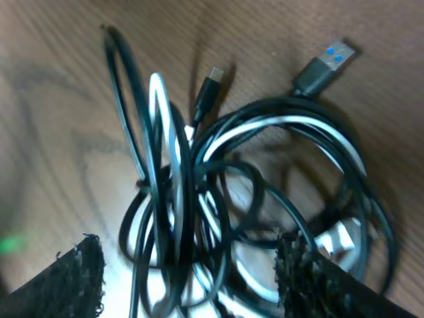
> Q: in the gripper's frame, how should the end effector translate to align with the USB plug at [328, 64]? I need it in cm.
Right 7.3 centimeters; up 5.4 centimeters.
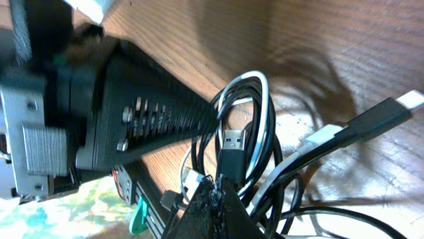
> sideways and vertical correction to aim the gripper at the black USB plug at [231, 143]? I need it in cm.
Right 1.2 centimeters; up 1.0 centimeters.
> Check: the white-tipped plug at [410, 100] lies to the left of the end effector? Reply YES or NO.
NO.
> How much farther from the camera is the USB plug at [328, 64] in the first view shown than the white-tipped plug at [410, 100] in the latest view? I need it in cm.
4.4 centimeters.
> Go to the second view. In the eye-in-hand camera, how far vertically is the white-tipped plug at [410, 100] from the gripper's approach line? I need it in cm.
Up 3.7 centimeters.
